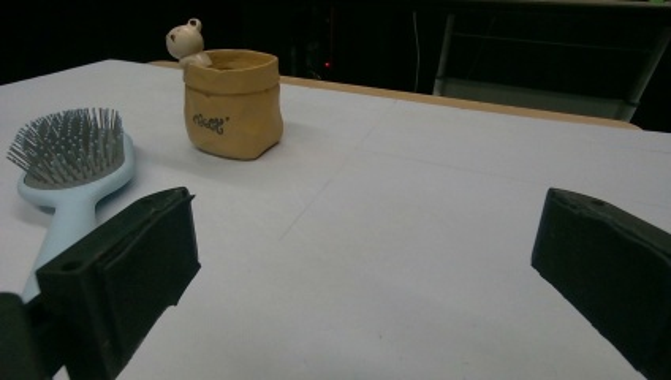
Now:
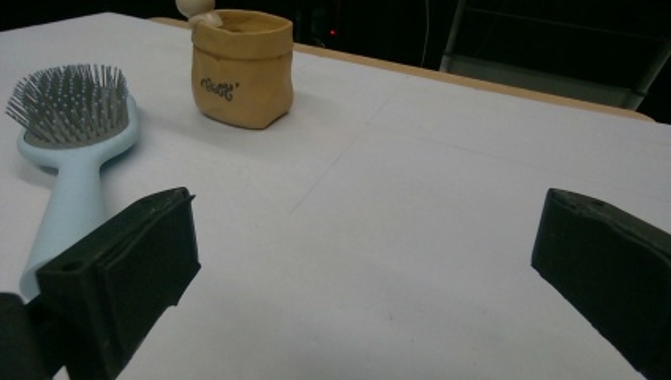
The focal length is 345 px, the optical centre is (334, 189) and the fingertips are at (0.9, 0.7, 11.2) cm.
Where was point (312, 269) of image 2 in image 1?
[302, 292]
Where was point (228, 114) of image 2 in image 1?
[220, 147]
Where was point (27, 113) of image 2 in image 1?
[27, 156]
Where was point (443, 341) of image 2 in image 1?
[434, 357]
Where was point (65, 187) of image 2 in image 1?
[61, 225]
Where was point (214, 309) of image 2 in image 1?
[204, 336]
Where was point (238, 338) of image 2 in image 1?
[227, 364]
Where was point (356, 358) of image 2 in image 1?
[345, 379]
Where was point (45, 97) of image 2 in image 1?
[44, 141]
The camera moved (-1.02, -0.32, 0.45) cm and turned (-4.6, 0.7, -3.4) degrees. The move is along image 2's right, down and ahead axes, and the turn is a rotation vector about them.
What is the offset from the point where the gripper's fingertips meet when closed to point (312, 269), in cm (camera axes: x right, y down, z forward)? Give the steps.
Same point in image 1: (302, 292)
Lens distortion: small
With the camera's turn undone = (302, 292) rotated by (4.6, -0.7, 3.4) degrees = (293, 260)
Disparity in x = 293 − 312 = -19 px
Pixels from centre = 293 − 334 = -41 px
Depth = (focal length × move right − pixels from centre × move ahead) / disparity = (345 × (-1.02) − (-41) × 0.45) / (-19) = (-351.9 − (-18.45)) / (-19) = -333.45 / (-19) = 17.6 cm
Right of the camera = (x − centre x) × depth / focal length = (312 − 334) × 17.6 / 345 = -1.1 cm
Down from the camera = (y − centre y) × depth / focal length = (269 − 189) × 17.6 / 345 = 4.1 cm
From the fingertips = (right, down, depth) − fingertips = (-1.1, 4.1, 17.6) − (0.9, 0.7, 11.2) = (-2.0, 3.4, 6.4) cm
Between the fingers? no
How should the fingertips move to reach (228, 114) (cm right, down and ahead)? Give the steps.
Same point in image 1: (220, 147)
Lens distortion: small
With the camera's turn undone = (220, 147) rotated by (4.6, -0.7, 3.4) degrees = (217, 111)
Disparity in x = 217 − 228 = -11 px
Pixels from centre = 217 − 334 = -117 px
Depth = (focal length × move right − pixels from centre × move ahead) / disparity = (345 × (-1.02) − (-117) × 0.45) / (-11) = (-351.9 − (-52.65)) / (-11) = -299.25 / (-11) = 27.2 cm
Right of the camera = (x − centre x) × depth / focal length = (228 − 334) × 27.2 / 345 = -8.4 cm
Down from the camera = (y − centre y) × depth / focal length = (114 − 189) × 27.2 / 345 = -5.9 cm
From the fingertips = (right, down, depth) − fingertips = (-8.4, -5.9, 27.2) − (0.9, 0.7, 11.2) = (-9.3, -6.6, 16.0) cm
Between the fingers? no
